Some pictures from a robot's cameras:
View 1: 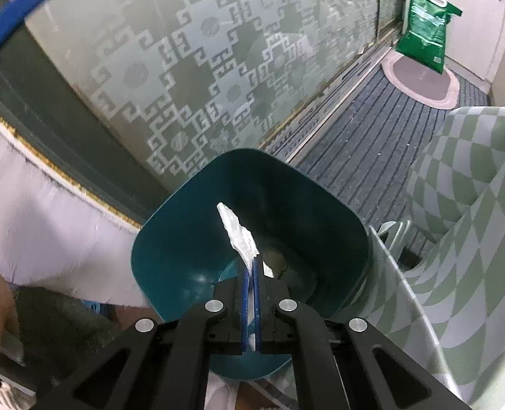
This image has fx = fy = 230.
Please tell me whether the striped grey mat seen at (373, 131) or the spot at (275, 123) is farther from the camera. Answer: the striped grey mat seen at (373, 131)
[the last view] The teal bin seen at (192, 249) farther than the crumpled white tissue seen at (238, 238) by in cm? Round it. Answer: 24 cm
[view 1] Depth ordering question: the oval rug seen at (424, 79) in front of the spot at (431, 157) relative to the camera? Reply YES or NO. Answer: NO
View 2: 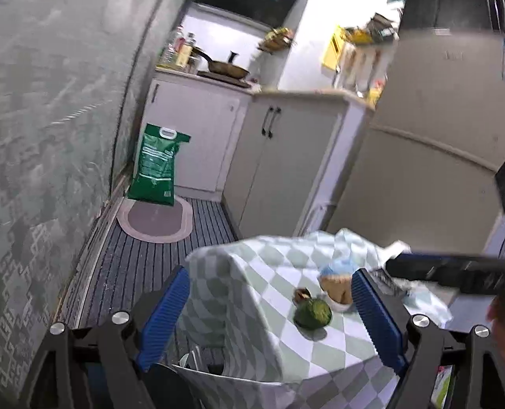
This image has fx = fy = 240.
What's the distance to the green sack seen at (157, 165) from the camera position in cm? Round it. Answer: 123 cm
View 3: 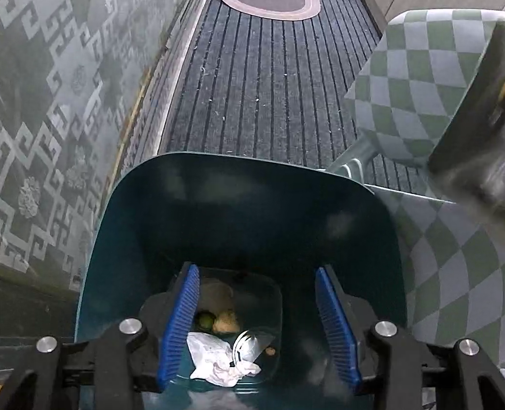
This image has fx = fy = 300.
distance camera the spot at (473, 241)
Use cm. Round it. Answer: 15 cm
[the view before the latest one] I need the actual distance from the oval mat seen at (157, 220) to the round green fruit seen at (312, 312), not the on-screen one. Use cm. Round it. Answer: 106 cm
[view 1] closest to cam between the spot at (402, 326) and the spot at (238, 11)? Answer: the spot at (402, 326)
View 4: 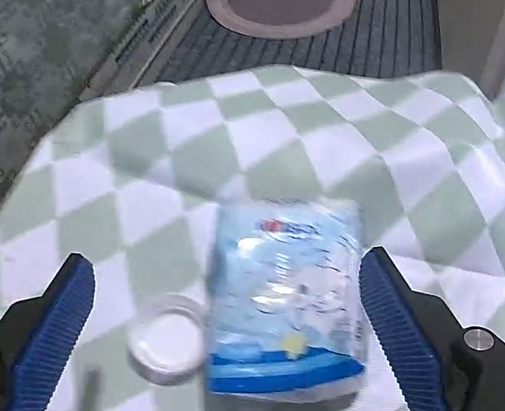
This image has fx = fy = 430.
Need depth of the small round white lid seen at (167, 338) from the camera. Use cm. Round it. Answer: 16 cm
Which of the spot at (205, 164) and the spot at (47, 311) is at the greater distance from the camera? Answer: the spot at (205, 164)
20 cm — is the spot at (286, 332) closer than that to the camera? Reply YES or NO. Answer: YES
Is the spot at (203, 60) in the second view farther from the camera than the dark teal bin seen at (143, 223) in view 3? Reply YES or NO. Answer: YES
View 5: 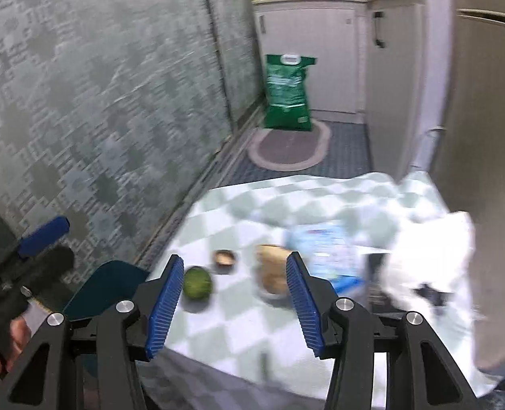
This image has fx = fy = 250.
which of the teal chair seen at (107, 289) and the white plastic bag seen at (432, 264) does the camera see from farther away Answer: the teal chair
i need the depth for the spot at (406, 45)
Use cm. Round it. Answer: 37 cm
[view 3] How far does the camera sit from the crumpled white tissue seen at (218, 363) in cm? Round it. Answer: 39 cm
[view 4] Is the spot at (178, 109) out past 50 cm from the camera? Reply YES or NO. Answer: NO
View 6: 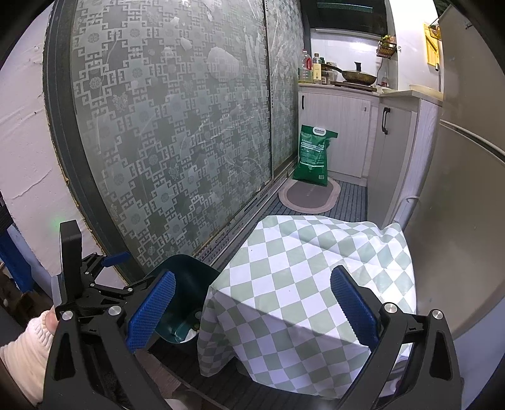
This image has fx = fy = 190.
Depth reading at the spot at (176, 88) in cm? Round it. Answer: 42 cm
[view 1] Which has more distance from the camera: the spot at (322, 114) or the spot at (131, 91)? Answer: the spot at (322, 114)
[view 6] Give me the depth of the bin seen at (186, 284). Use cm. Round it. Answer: 57 cm
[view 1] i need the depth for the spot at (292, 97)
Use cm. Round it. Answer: 44 cm
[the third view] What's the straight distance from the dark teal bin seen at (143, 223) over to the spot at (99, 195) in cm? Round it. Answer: 10 cm
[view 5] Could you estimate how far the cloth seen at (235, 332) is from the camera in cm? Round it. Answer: 16 cm
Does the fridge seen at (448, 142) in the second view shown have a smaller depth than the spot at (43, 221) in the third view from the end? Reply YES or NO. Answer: NO
